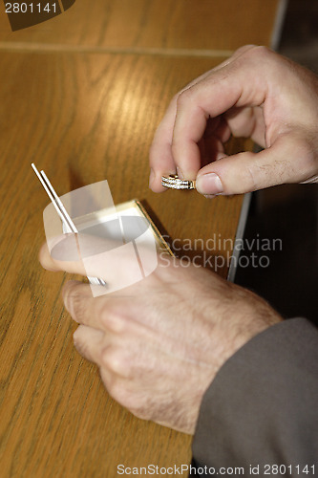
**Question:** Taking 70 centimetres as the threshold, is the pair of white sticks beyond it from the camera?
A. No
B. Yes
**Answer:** A. No

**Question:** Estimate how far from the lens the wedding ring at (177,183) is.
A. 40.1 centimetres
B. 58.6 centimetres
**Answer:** A. 40.1 centimetres

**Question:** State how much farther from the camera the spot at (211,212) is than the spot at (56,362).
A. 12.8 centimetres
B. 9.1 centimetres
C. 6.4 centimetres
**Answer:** C. 6.4 centimetres

